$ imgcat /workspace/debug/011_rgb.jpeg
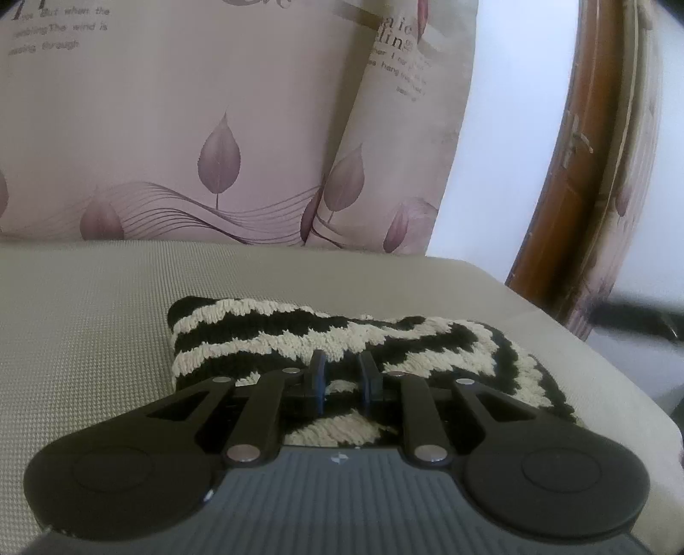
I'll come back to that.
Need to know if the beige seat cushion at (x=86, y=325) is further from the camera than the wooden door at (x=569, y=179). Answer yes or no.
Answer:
no
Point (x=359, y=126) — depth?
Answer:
350 millimetres
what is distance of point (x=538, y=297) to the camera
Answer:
1004 millimetres
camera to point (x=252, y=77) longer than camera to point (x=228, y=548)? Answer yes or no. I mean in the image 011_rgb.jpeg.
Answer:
yes
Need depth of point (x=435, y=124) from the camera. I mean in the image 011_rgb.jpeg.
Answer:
423 millimetres
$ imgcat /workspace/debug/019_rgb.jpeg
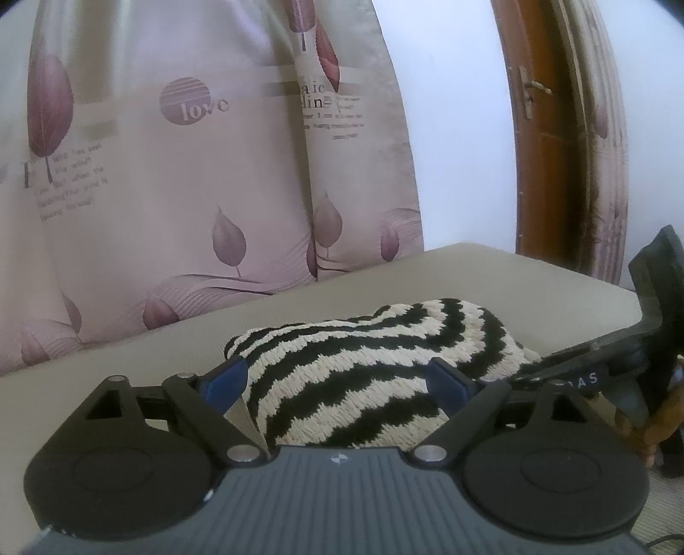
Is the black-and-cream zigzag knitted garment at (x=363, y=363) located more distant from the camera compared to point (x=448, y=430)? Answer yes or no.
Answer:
yes
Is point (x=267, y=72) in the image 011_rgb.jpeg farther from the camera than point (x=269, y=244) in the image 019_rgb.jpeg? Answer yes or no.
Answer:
no
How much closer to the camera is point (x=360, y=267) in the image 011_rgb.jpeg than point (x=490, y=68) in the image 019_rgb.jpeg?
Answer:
196 millimetres
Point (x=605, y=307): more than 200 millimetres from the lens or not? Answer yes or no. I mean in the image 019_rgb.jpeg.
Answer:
yes
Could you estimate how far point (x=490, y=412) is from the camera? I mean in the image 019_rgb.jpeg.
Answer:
73 millimetres
